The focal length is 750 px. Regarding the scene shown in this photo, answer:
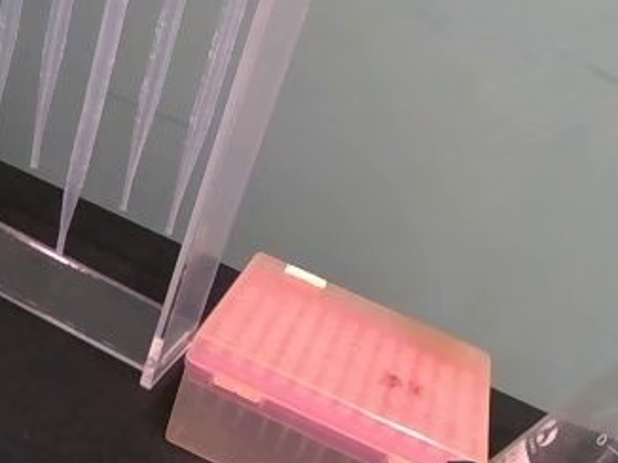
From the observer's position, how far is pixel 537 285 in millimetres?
711

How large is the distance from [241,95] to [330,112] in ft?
1.404

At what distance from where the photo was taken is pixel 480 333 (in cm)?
74.2

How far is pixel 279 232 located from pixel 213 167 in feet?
1.553

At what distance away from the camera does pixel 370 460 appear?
27.2 centimetres

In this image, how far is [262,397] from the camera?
10.66 inches

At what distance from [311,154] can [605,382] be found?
1.520 feet

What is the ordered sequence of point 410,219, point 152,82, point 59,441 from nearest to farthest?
point 59,441, point 152,82, point 410,219

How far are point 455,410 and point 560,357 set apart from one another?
48.4 cm

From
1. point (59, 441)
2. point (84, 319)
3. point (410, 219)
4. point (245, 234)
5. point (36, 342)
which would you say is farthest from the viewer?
point (245, 234)

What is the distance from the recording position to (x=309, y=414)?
0.884 ft

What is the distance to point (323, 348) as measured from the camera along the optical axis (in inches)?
11.60

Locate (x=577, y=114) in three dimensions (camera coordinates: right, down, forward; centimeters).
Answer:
(22.1, -9.6, 64.5)

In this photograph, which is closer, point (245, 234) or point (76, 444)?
point (76, 444)

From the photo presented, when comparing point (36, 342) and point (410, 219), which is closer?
point (36, 342)

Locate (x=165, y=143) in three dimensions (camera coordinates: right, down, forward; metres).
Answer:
(-0.144, -0.088, 0.743)

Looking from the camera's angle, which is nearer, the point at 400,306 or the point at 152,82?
the point at 152,82

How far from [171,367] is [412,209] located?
16.45 inches

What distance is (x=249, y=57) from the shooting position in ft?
0.875

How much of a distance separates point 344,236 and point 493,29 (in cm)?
23.1

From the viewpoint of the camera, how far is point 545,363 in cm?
74.0

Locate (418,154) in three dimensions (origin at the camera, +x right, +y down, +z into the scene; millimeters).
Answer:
(97, -69, 688)

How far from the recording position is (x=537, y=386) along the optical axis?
29.57 inches
